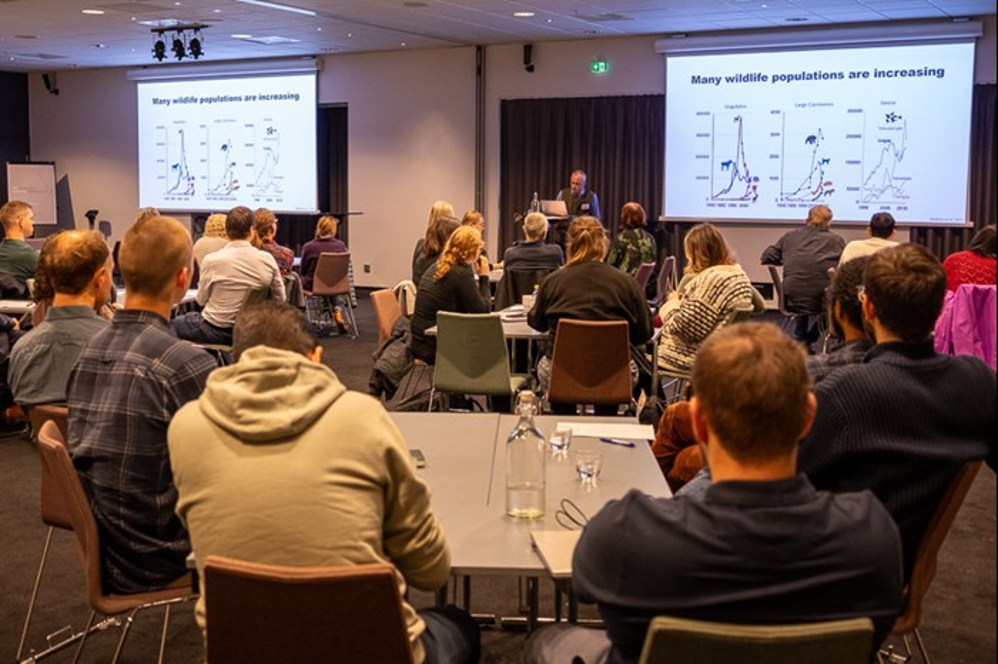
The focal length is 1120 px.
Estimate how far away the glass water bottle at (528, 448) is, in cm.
277.3
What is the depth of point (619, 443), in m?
3.346
